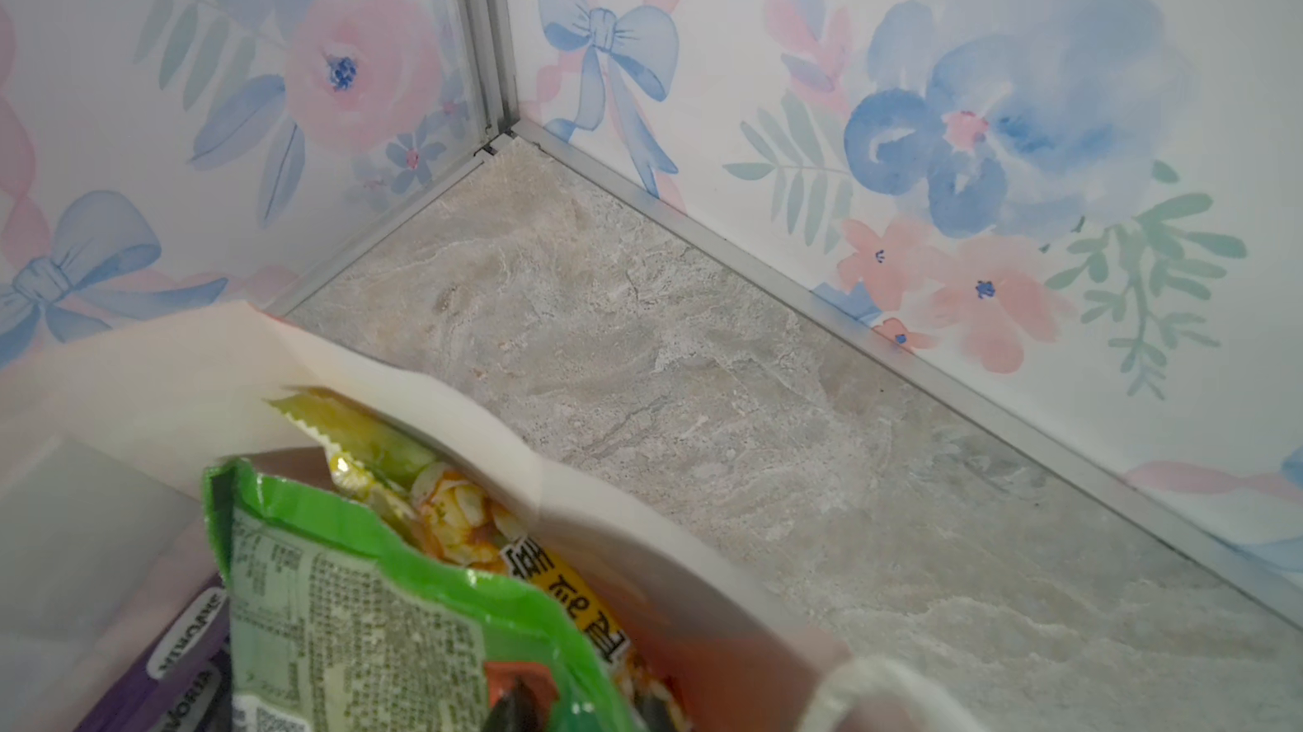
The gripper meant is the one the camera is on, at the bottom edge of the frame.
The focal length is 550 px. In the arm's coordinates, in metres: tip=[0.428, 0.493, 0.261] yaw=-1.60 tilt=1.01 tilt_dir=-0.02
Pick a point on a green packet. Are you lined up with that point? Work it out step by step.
Green packet: pixel (377, 640)
Going straight down, the gripper lands at: (573, 728)
Gap right in the picture ≈ -0.035 m
Gap up in the picture ≈ 0.014 m
Picture right, in the arm's axes = (cos(yaw), sin(yaw)) = (cos(-1.60), sin(-1.60)) = (-0.029, -1.000)
Picture up, in the arm's axes = (-sin(yaw), cos(yaw)) = (1.000, -0.029)
Move = gap right × picture right + gap up × picture up = -0.035 × (-0.029, -1.000) + 0.014 × (1.000, -0.029) = (0.015, 0.035) m
Target = tip + move = (0.428, 0.493) + (0.015, 0.035) = (0.443, 0.528) m
Distance to move = √(0.015² + 0.035²) = 0.038 m
Lined up (within 0.02 m)? 0.038 ≥ 0.02, so no
